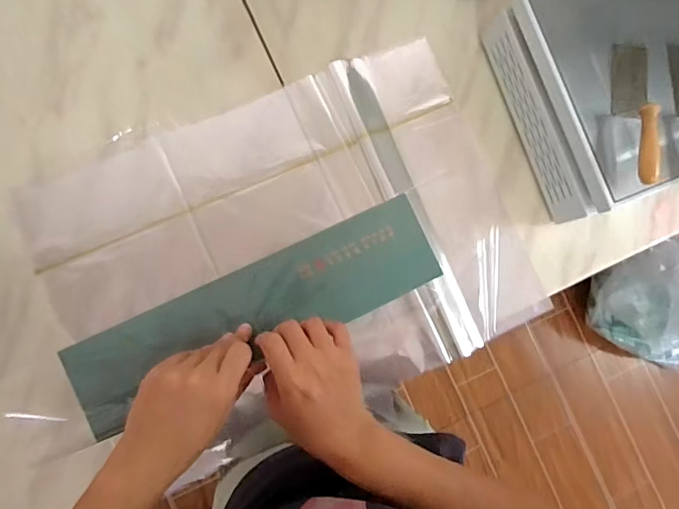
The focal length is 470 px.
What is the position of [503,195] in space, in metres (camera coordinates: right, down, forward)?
(0.255, -0.091, 0.726)

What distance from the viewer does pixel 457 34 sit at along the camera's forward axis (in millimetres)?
749

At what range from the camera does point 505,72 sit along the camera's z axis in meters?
0.70

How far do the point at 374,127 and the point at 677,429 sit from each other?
1.51m

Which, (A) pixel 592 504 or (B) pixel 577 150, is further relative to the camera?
(A) pixel 592 504

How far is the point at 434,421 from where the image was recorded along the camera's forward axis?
1410mm

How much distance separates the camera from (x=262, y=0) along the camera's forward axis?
0.71 meters

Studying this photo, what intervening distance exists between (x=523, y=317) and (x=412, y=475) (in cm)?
40.7

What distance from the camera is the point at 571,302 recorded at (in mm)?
1476

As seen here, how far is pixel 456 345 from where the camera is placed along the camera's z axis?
691 millimetres

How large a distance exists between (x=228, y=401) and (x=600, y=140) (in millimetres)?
551

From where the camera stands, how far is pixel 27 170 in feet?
2.15

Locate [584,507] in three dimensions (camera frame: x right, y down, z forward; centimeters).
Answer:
(73.9, 76.4, 140.8)

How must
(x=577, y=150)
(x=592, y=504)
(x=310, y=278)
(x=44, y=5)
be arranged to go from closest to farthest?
(x=310, y=278) < (x=577, y=150) < (x=44, y=5) < (x=592, y=504)

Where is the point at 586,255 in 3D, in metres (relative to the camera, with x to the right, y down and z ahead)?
(0.387, 0.001, 0.731)

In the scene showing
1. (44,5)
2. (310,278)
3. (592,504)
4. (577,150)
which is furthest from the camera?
(592,504)

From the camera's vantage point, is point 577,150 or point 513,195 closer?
point 577,150

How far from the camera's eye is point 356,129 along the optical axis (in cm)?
71.1

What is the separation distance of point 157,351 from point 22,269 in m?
0.35

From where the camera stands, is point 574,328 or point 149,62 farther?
point 574,328

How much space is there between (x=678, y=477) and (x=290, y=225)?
5.245 ft

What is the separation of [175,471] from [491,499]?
0.25 meters

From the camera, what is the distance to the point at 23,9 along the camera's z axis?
676 millimetres
